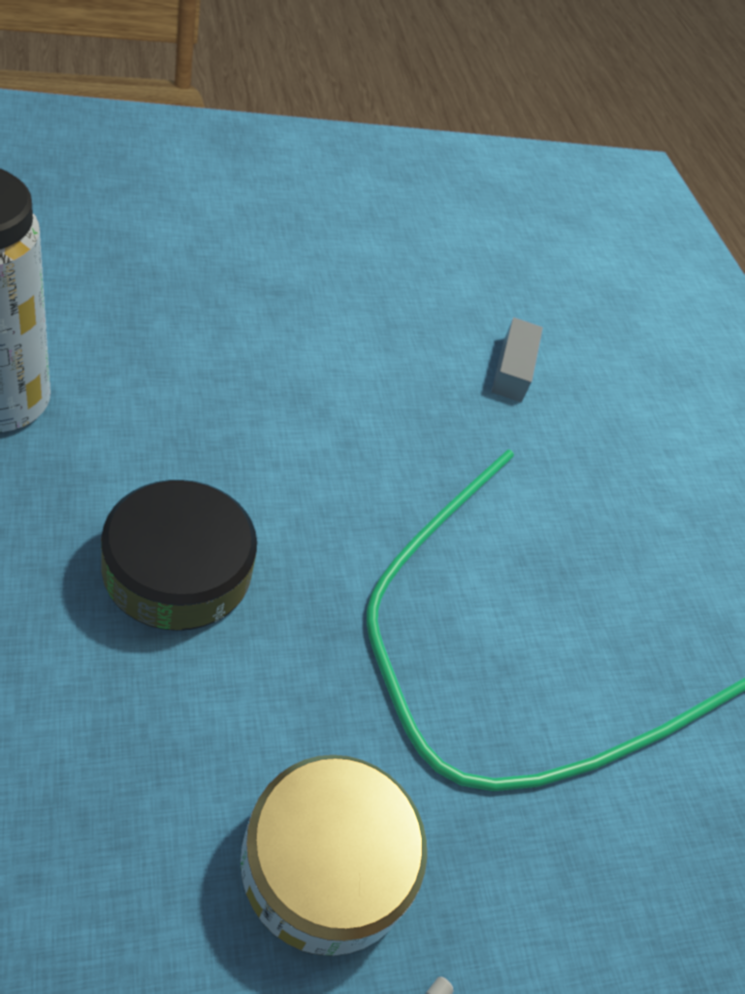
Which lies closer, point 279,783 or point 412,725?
point 279,783

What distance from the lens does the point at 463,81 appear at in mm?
2860

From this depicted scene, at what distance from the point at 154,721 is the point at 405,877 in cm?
15.1

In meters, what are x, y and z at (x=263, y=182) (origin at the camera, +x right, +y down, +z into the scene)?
(-0.093, -0.268, 0.803)

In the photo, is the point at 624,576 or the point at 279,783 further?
the point at 624,576

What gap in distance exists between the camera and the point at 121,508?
522 millimetres

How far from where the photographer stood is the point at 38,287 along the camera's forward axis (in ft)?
1.708

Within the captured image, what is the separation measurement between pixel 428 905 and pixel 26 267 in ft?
1.263

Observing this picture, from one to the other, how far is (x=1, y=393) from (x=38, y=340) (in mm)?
38

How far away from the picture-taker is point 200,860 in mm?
449

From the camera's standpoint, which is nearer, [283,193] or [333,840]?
[333,840]

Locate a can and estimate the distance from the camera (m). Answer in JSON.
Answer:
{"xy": [333, 854], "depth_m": 0.429}

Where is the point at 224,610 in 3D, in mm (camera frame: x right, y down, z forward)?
(-82, 63, 522)

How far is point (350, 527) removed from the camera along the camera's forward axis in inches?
23.33

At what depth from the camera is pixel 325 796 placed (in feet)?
1.460

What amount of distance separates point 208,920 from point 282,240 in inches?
20.35

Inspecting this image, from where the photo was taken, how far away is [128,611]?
0.513m

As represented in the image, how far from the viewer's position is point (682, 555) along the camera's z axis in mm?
638
